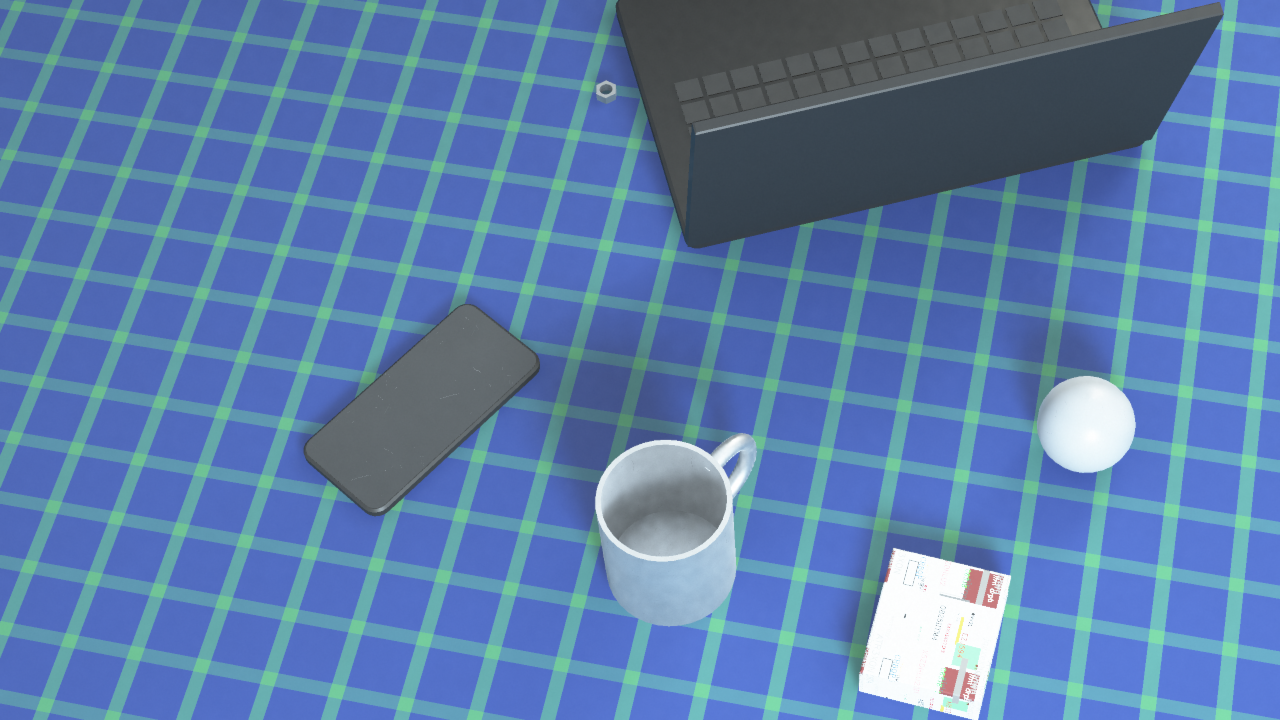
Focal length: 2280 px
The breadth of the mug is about 0.08 m.
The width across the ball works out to 0.06 m.
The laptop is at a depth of 1.31 m.
